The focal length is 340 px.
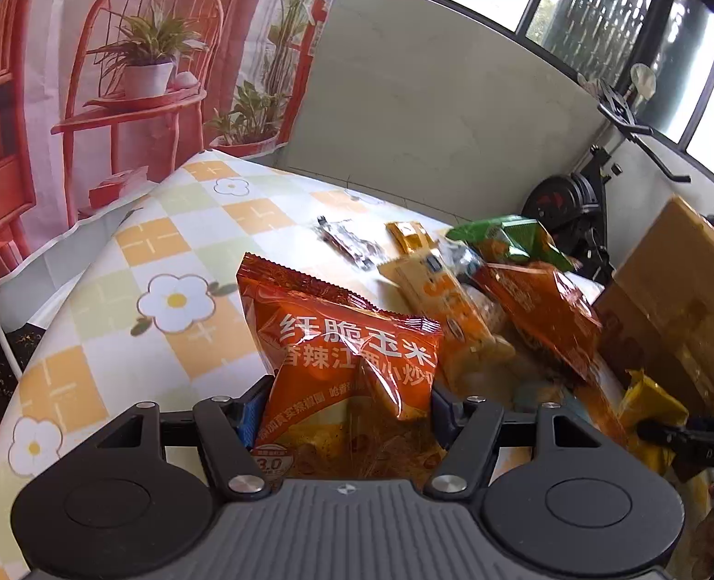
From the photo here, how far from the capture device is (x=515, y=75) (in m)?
1.211

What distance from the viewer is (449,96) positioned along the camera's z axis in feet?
4.307

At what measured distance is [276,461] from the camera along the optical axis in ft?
0.352

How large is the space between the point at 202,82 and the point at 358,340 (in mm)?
910

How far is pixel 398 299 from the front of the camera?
0.954 feet

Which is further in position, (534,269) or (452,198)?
(452,198)

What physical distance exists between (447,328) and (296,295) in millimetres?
143

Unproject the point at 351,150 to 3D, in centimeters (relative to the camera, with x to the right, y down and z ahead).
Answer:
(-2.1, -64.5, 150.2)

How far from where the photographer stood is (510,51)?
1136 millimetres

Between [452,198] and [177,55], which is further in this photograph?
[452,198]

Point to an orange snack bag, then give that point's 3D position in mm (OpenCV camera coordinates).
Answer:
(344, 349), at (-4, 20, 117)

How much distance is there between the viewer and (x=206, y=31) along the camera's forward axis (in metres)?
0.603

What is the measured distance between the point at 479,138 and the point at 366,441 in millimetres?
1637

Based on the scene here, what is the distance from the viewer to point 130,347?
0.174 metres

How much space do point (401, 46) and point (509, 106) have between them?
0.566m

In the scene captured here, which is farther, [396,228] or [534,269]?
[396,228]

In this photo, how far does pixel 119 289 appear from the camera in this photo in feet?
0.650

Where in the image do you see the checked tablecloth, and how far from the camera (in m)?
(146,247), 0.234 m

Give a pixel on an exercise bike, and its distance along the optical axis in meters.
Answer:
(566, 207), 1.262 meters

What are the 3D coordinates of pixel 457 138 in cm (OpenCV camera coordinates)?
(47.2, -70.9, 144.8)
